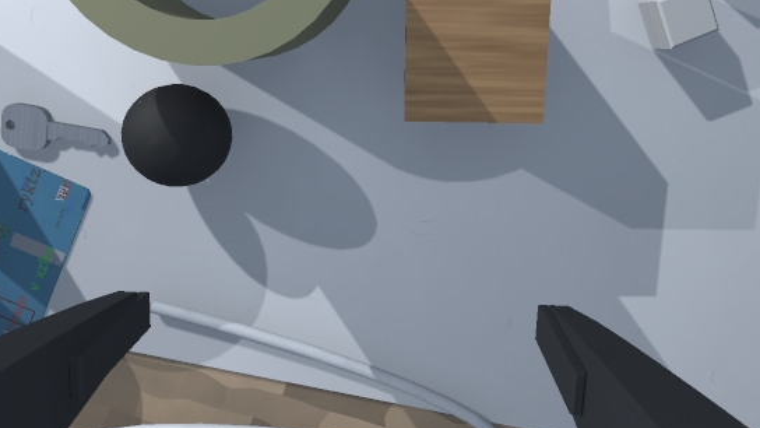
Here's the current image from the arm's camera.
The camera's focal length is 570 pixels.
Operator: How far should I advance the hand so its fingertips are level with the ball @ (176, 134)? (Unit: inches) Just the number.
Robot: 3
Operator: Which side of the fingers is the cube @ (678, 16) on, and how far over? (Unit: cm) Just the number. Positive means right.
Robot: +12
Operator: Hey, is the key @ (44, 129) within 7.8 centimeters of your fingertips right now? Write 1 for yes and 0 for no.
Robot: 0
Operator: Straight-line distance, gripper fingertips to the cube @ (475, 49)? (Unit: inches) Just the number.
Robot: 4
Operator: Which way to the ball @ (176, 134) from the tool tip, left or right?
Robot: left
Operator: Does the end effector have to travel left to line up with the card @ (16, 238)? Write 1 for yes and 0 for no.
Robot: 1
